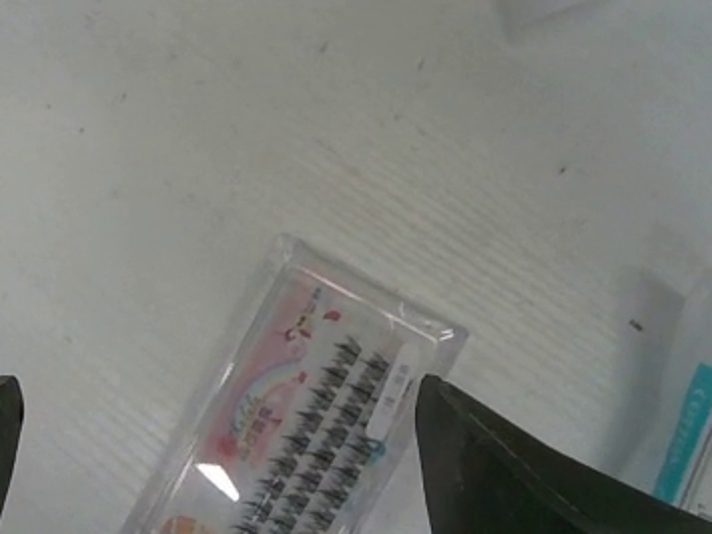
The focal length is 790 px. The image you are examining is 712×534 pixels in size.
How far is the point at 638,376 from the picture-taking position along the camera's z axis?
0.807 feet

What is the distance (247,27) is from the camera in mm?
250

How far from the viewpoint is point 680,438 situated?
0.213 metres

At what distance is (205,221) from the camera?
24.7 centimetres

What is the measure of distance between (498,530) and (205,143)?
175mm

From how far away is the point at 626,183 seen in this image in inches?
9.79

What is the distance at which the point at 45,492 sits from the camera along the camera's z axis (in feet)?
0.797

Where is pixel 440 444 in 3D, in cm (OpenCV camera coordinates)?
(1.4, 3.0, 13.5)

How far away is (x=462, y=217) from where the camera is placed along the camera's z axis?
9.76 inches

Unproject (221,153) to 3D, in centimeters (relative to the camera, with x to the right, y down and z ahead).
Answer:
(-4.3, -3.6, 24.8)

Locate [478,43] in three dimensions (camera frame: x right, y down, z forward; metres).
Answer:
(0.036, -0.068, 0.250)

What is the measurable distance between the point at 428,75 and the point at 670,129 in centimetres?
7.3

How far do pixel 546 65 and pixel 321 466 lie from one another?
140 mm

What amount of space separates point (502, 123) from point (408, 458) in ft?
0.348

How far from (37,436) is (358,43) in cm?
16.3

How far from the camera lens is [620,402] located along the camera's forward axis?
24.5 cm

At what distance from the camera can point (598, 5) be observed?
0.251 m
